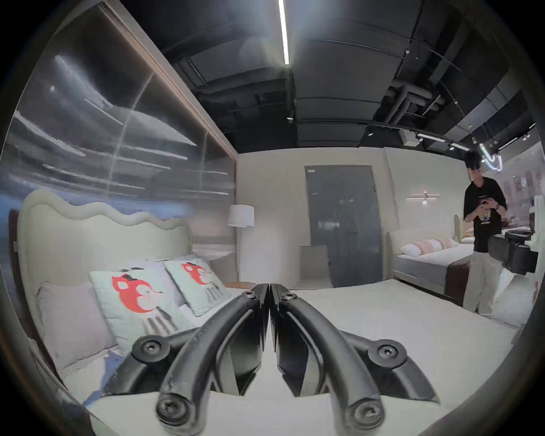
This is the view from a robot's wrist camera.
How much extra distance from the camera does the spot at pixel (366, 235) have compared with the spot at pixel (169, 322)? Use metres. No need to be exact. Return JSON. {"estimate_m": 2.2}
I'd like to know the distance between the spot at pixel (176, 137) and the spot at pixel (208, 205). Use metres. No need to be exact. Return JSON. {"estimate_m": 1.0}
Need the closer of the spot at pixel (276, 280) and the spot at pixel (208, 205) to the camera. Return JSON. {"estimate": "spot at pixel (208, 205)"}
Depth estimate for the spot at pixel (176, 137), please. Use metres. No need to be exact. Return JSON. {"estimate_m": 1.4}
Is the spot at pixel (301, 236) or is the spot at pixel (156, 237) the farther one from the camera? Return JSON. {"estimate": "spot at pixel (301, 236)"}
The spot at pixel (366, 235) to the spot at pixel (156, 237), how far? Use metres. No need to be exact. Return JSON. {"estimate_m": 3.1}
